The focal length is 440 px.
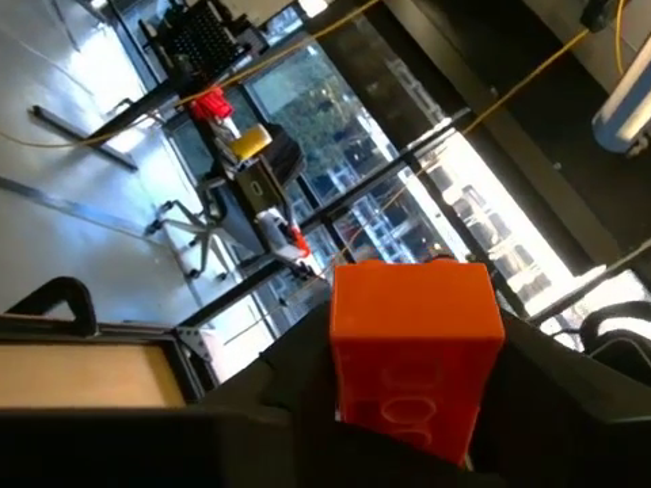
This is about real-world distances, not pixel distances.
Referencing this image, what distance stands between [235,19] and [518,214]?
2.388 m

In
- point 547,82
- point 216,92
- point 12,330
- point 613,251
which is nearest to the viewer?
point 12,330

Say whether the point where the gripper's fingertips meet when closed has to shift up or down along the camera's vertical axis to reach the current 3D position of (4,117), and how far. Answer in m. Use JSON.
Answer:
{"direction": "up", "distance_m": 0.621}

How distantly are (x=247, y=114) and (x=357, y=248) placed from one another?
1.616 m

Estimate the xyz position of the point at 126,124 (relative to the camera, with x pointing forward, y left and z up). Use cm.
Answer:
(272.8, 118.7, 72.0)

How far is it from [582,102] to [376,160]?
1.656 m

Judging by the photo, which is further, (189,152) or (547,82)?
(189,152)

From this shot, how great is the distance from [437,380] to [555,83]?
12.730ft

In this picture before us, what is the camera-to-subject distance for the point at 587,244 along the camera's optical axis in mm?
3017

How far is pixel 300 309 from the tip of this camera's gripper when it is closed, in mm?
3414

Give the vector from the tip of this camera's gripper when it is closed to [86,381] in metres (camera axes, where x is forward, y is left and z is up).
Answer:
(0.386, 0.279, -0.130)

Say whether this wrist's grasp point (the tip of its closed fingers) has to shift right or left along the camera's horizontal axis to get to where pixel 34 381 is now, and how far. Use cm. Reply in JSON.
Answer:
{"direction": "left", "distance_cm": 29.9}

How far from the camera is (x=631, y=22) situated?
8.772 feet

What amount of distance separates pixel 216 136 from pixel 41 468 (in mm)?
2227

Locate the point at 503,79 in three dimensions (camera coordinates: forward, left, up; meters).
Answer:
(3.391, -1.423, 1.315)

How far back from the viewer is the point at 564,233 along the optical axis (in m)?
3.124

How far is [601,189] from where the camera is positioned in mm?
3059

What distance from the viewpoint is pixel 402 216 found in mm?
3533

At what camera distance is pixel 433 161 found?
353.1cm

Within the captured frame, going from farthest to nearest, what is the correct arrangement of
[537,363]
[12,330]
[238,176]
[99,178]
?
[99,178]
[238,176]
[12,330]
[537,363]

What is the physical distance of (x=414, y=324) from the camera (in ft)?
0.253

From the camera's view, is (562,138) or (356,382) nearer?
(356,382)

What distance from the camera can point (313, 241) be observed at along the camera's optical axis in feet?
12.063

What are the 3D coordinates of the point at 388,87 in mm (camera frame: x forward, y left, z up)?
(3710, -541, 1333)

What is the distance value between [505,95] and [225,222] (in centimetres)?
233.2

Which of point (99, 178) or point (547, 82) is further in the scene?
point (547, 82)

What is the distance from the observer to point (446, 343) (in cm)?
7.6
